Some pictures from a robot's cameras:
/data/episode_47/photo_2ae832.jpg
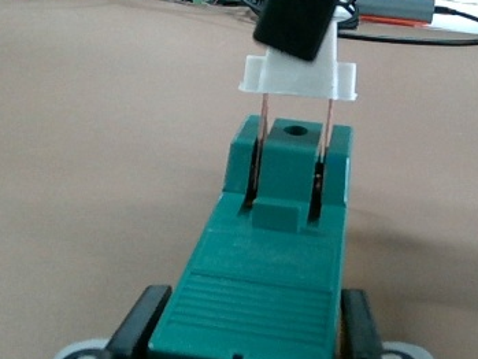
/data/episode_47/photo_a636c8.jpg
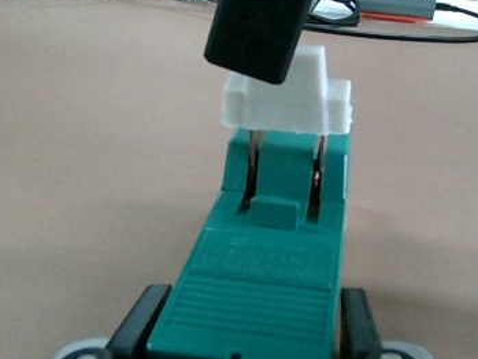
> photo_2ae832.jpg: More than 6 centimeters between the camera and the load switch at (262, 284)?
yes
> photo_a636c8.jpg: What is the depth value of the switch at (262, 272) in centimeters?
Maybe 14.9 centimeters.
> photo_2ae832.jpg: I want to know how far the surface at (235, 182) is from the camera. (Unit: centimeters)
Close to 18.3 centimeters.
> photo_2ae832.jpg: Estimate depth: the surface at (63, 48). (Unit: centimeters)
45.0 centimeters from the camera.
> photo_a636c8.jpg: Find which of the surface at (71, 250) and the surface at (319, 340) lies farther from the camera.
Farther: the surface at (71, 250)
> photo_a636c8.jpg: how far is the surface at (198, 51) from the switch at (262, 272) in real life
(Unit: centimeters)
Best guess: 33.1 centimeters.
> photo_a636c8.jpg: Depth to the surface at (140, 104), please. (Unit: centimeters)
The depth is 33.8 centimeters.
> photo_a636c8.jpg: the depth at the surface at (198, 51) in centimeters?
Around 44.8 centimeters.
